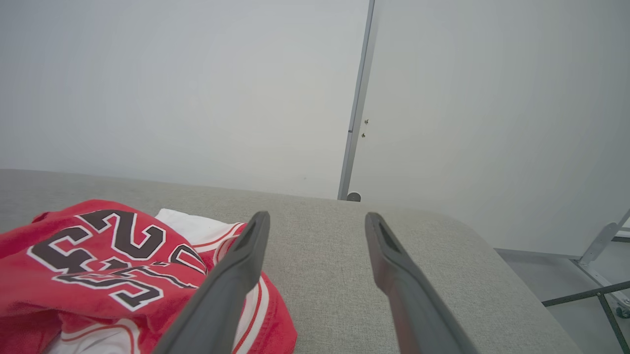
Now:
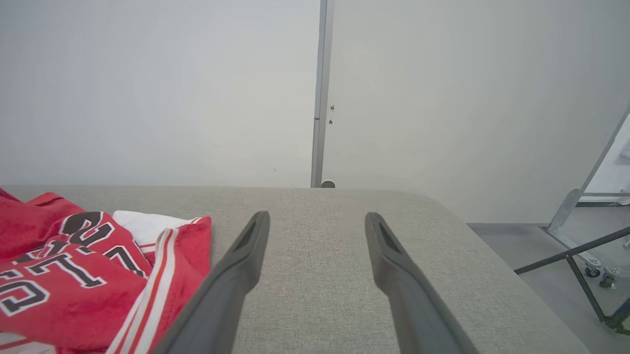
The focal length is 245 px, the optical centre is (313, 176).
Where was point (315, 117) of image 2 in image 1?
[348, 130]
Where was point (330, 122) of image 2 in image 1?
[362, 135]
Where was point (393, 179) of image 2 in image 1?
[421, 196]
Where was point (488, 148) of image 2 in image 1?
[523, 174]
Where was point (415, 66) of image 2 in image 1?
[453, 86]
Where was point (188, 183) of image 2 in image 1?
[221, 184]
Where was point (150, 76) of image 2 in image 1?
[197, 82]
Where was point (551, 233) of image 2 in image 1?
[582, 267]
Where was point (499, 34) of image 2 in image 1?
[544, 59]
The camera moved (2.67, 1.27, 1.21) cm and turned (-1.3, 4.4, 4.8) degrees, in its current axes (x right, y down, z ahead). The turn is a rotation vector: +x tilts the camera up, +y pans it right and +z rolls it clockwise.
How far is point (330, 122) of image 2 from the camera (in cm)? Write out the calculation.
In image 1: (362, 135)
Lens distortion: small
Without the rotation = (362, 135) rotated by (1.3, -4.4, -4.8) degrees = (339, 127)
Shift in x = 339 - 330 = 9 px, too small to triangulate
Depth ≈ 69.2 cm
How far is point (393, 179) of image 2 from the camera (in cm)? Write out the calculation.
In image 1: (421, 196)
Lens distortion: small
Without the rotation = (421, 196) rotated by (1.3, -4.4, -4.8) degrees = (400, 182)
Shift in x = 400 - 393 = 7 px, too small to triangulate
Depth ≈ 80.7 cm
